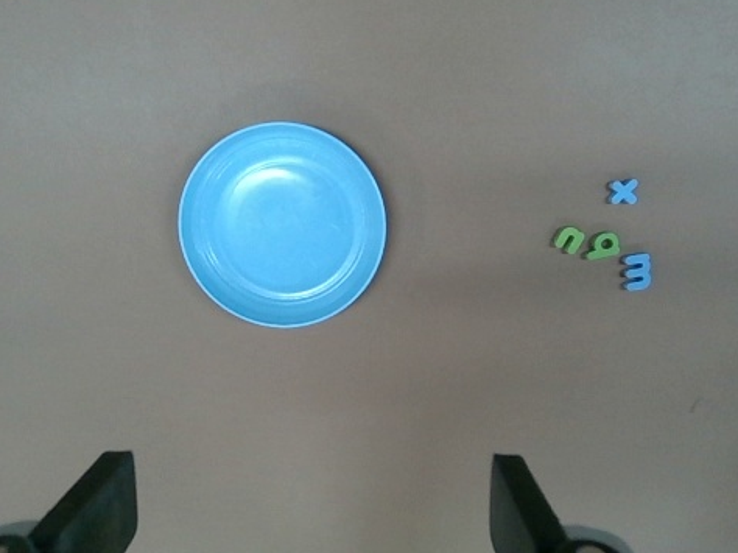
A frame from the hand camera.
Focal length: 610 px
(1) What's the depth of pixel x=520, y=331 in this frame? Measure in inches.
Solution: 24.9 in.
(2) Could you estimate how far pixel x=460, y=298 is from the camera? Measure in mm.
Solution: 622 mm.
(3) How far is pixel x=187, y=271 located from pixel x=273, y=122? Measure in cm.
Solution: 17.4 cm.
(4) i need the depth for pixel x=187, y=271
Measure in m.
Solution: 0.610 m.
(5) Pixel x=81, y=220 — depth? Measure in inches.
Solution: 23.4 in.
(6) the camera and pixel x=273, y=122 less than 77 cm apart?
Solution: Yes.
